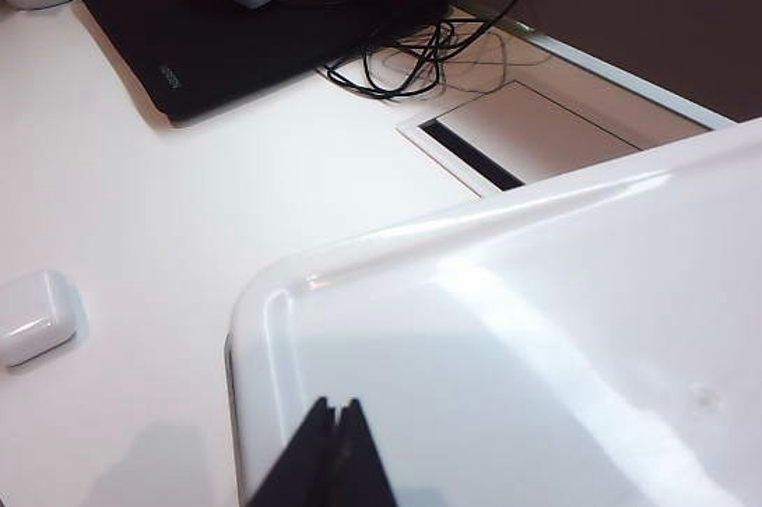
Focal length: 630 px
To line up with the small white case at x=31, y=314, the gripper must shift left.
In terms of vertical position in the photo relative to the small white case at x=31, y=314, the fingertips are further down.
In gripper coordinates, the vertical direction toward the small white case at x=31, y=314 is down.
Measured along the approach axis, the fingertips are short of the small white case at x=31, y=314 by 19.1 cm.
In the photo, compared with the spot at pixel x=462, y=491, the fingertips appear higher.
